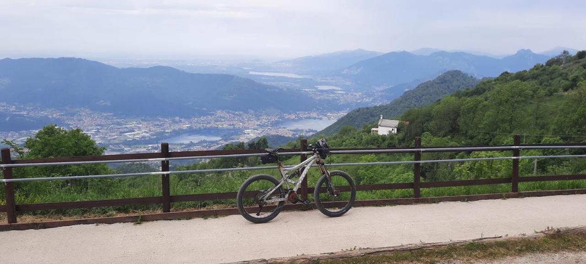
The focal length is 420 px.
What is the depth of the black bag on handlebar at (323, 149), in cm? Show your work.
Edges: (319, 139), (327, 157)
Physical span ≈ 29.1 cm
Span in pixels = √((327 − 319)² + (157 − 139)²) = 20 px
Depth = focal length × physical span / span in pixels = 420 × 29.1 / 20 = 611.1 cm
